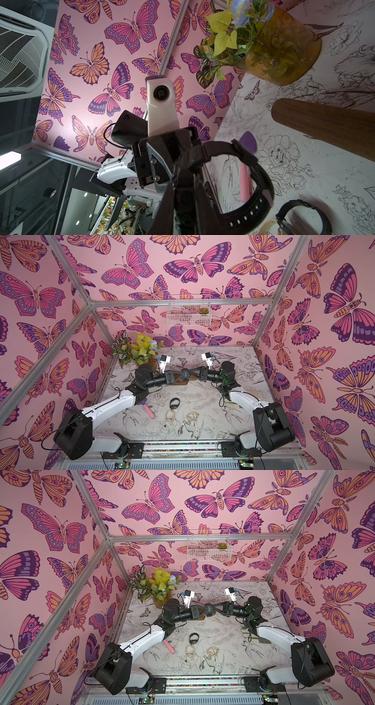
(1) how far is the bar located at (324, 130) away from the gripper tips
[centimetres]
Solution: About 22.5 centimeters from the bar located at (324, 130).
